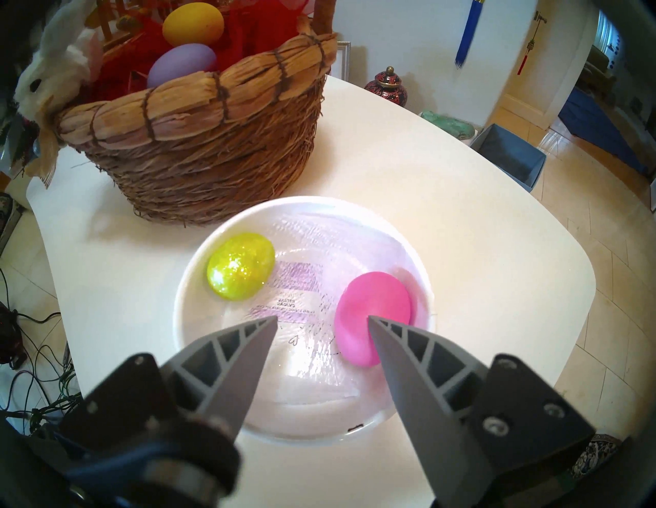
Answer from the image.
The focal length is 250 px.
Question: Does the glittery green egg at pixel (241, 272) sit beyond the 30cm mark from the camera?
a) Yes
b) No
Answer: b

Question: Does the pink egg at pixel (376, 301) sit beyond the 30cm mark from the camera?
a) Yes
b) No
Answer: b

Question: Does the surface at (316, 217) sit beyond the 28cm mark from the camera?
a) No
b) Yes
Answer: a

Question: Does the surface at (165, 76) sit beyond the 10cm mark from the camera?
a) Yes
b) No
Answer: a

Question: Does the purple egg at pixel (181, 63) sit beyond the 21cm mark from the camera?
a) No
b) Yes
Answer: a

Question: Does the surface at (323, 190) sit beyond the 60cm mark from the camera?
a) No
b) Yes
Answer: a

Question: How far does the surface at (216, 86) lie from the point of view of this shot?
a) 5.6cm
b) 11.8cm
c) 2.6cm
d) 24.9cm
Answer: b

Question: Can you tell how far the surface at (139, 351) is from the camera?
a) 24.4cm
b) 10.4cm
c) 15.9cm
Answer: c

